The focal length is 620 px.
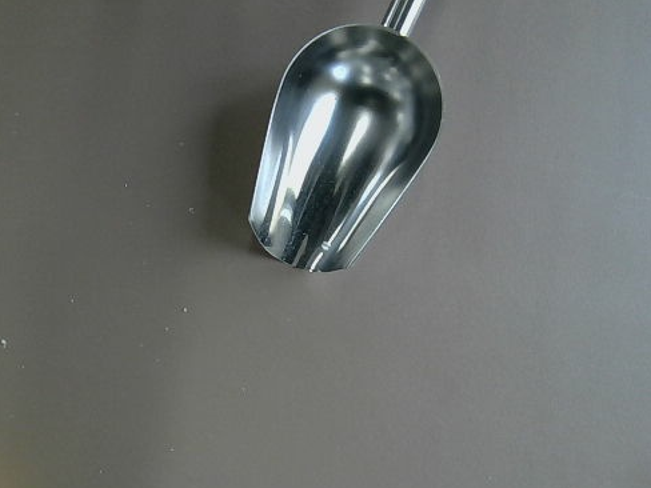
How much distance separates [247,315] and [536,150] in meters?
0.215

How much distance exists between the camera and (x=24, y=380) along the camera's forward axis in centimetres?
37.0

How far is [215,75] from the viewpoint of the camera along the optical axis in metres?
0.397

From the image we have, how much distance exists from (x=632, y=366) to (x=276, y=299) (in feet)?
0.760

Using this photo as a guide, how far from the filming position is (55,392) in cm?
37.1

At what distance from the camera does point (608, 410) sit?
0.398 m

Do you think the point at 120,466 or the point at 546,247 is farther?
the point at 546,247

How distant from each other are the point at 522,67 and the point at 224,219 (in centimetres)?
21.7

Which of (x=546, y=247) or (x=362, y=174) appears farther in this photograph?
(x=546, y=247)

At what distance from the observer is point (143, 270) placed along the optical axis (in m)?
0.382

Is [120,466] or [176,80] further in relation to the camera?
[176,80]

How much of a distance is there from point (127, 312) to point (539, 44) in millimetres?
317

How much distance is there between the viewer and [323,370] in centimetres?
38.6

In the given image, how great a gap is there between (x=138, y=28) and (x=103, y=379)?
224 mm

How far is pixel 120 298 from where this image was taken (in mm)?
380

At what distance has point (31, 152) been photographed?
383 millimetres

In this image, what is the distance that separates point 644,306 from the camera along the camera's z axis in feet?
1.331

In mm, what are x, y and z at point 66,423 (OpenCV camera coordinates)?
(-161, 111, 370)

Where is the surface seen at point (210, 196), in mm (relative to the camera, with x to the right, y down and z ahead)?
(-73, -30, 390)

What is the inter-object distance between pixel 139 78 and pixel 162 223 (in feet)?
0.310

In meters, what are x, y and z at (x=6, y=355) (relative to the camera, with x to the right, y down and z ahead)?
(-0.198, 0.069, 0.371)
